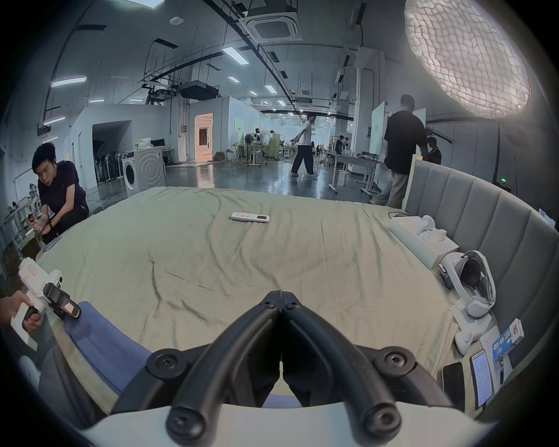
farther-by the surface at x=200, y=119 vs the surface at x=279, y=179 ... 2.15 m
Euclidean distance the surface at x=146, y=267 to the surface at x=301, y=106 ... 7.99 m
farther from camera (the surface at x=146, y=267 vs the surface at x=301, y=106) ... the surface at x=301, y=106
the surface at x=231, y=240 depth estimate ... 0.52 m
farther target (the surface at x=282, y=237, the surface at x=358, y=290) ... the surface at x=282, y=237
real distance the surface at x=231, y=240 to the surface at x=358, y=290 ... 0.40 m
